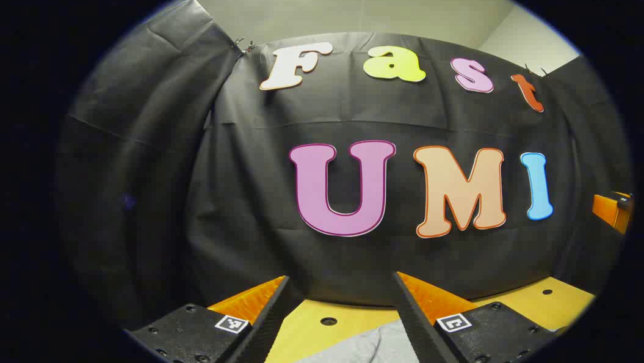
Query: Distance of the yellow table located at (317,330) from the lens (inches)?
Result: It's roughly 16.2 inches from the lens.
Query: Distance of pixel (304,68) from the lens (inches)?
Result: It's roughly 26.8 inches from the lens.
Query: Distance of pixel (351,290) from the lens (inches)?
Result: It's roughly 21.3 inches from the lens.
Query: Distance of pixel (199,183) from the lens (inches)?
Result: It's roughly 24.3 inches from the lens.
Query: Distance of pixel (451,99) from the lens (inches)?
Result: It's roughly 22.5 inches from the lens.
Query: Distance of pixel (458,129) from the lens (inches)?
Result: It's roughly 21.3 inches from the lens.
